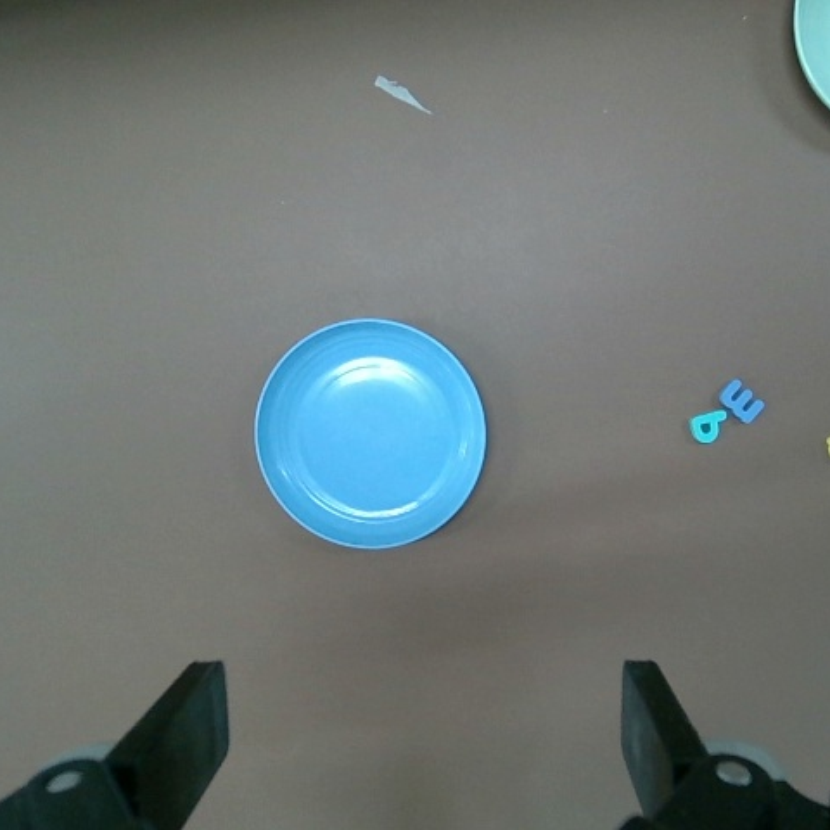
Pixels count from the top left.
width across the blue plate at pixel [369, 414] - 196 mm
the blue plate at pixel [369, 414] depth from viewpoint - 590 mm
